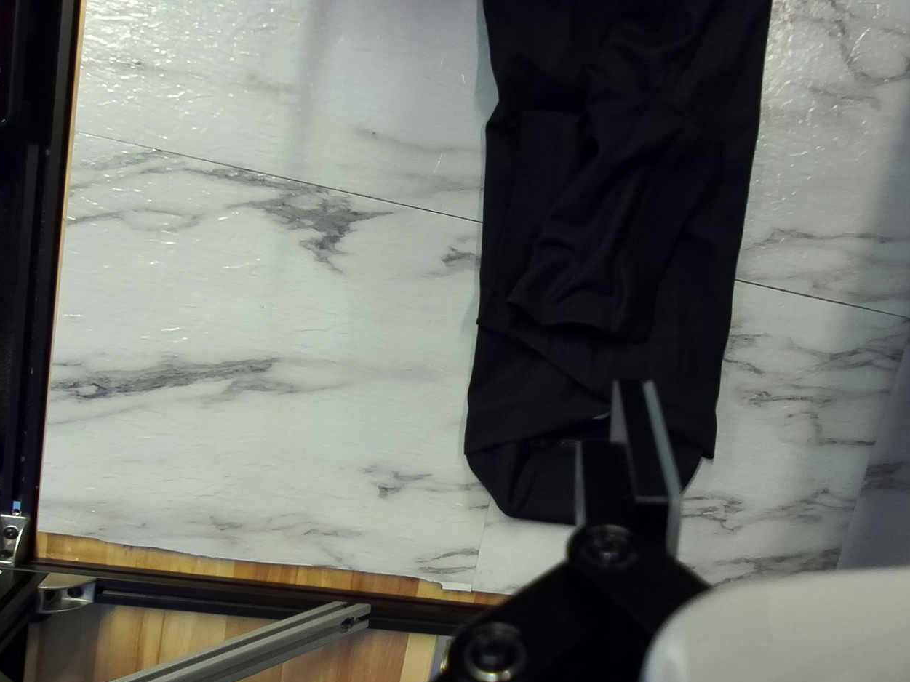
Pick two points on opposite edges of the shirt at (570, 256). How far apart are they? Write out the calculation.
True size ~ 19.0 cm
Endpoints: (481, 253), (736, 264)
Size in the image = sqrt((736 - 481)**2 + (264 - 253)**2) = 255 px
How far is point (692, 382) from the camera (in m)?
0.57
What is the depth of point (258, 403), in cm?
53.5
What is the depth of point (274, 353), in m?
0.53
